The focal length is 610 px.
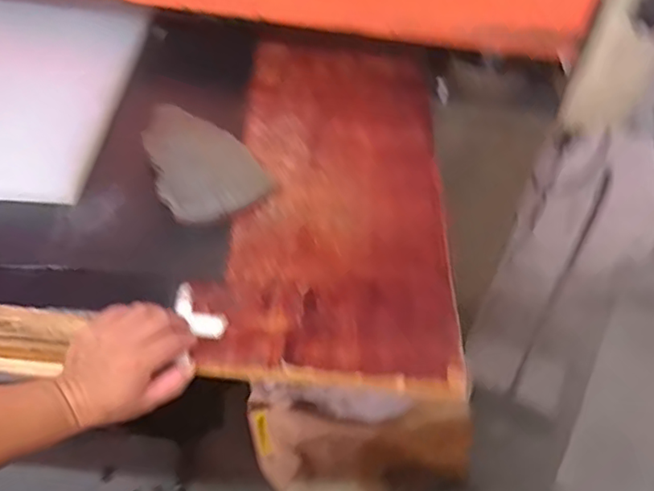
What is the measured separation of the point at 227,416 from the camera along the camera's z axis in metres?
1.607

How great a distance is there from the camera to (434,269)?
65.6 centimetres

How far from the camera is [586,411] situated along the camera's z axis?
5.110ft

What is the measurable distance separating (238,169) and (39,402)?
0.321 meters

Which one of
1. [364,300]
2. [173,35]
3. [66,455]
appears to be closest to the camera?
[364,300]

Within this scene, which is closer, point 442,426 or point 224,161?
point 224,161

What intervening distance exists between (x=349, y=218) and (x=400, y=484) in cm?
89.3

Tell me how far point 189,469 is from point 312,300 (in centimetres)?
117.5

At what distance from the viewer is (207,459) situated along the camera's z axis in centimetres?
161.2

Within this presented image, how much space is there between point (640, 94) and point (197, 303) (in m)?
0.719

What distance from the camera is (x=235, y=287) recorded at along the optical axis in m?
0.625

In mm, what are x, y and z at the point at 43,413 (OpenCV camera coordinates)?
(-216, 128, 468)

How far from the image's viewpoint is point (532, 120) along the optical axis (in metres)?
0.997

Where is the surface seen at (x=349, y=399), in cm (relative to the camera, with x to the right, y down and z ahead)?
(4.3, 29.7, 118.0)

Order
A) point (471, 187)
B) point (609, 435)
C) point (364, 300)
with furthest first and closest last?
point (609, 435) → point (471, 187) → point (364, 300)

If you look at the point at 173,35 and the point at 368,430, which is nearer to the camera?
the point at 173,35

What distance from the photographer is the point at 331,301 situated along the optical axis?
62.2 cm

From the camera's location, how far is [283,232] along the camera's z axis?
699mm

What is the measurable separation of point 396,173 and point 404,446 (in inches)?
31.95

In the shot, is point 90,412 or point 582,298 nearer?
point 90,412

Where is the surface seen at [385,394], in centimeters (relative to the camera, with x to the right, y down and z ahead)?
(11.2, 28.5, 117.1)

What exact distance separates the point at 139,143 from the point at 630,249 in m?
1.480

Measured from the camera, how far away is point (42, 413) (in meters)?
0.468
